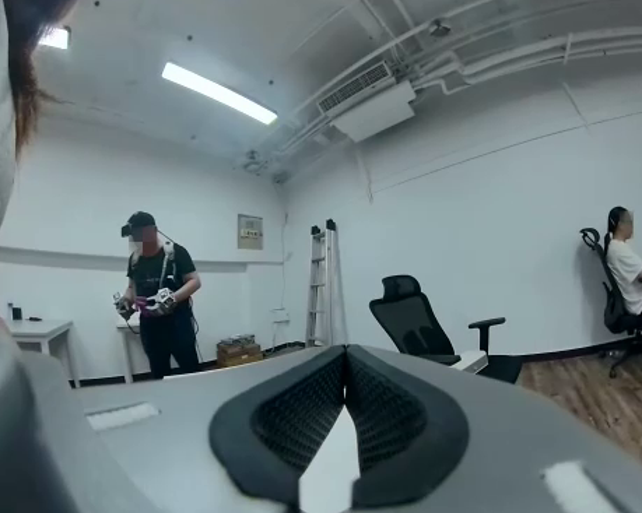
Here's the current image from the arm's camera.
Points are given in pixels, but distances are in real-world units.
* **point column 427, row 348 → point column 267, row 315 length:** 2.55 meters
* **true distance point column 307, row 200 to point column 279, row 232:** 0.74 meters
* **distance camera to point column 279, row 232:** 3.57 meters
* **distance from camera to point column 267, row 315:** 3.21 meters
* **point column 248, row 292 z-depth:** 3.06 meters
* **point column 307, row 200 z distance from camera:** 3.29 meters
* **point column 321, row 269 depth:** 2.87 meters
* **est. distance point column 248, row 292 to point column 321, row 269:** 1.14 meters
